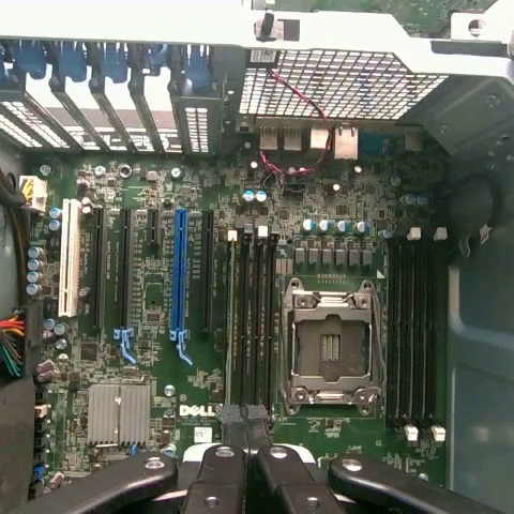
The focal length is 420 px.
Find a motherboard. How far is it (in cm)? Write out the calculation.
Location: (202, 286)
Opposite edges: (44, 310), (444, 310)
Span in pixels = 444 - 44 = 400 px
True span ≈ 30.6 cm
Distance = focal length * true span / span in pixels = 420 * 30.6 / 400 = 32.1 cm
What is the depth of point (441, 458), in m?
0.323
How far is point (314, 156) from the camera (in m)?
0.320
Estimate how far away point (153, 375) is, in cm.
31.9
